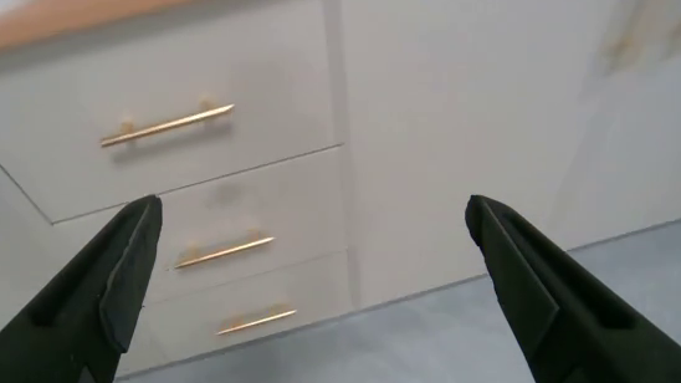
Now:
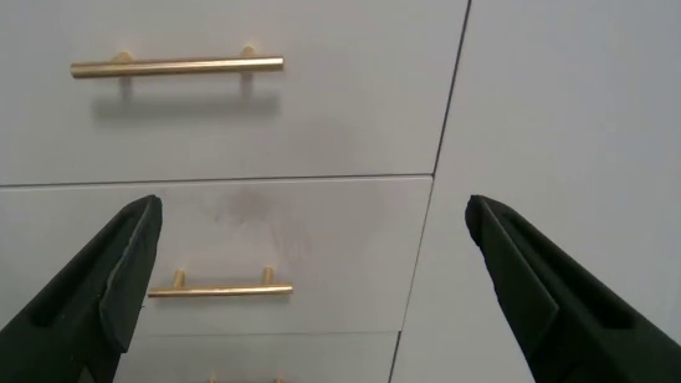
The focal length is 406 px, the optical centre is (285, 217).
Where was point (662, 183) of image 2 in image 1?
[490, 112]
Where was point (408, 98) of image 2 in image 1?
[311, 104]
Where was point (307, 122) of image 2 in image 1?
[252, 134]
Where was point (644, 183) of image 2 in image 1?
[478, 115]
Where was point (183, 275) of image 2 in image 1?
[195, 248]
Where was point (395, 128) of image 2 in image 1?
[309, 123]
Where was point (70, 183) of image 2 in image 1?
[106, 208]
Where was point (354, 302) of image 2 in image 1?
[315, 236]
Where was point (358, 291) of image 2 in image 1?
[315, 228]
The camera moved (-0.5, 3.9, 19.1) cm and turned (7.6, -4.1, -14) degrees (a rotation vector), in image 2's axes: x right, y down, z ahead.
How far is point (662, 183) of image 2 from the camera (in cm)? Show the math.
Same point in image 1: (490, 112)
Lens distortion: too large to triangulate
Depth ≈ 39.2 cm
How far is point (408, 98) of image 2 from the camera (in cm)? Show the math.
Same point in image 1: (311, 104)
Lens distortion: small
Corrected for the turn = (311, 104) rotated by (-7.6, 4.1, 14) degrees = (359, 172)
Parallax in y = 172 - 98 = 74 px
Pixels from centre = 172 - 217 = -45 px
Depth = (focal length · move down - pixels from centre · move ahead) / parallax = (406 · 3.9 - (-45) · 19.1) / 74 = (1583.4 - (-859.5)) / 74 = 2442.9 / 74 = 33.0 cm
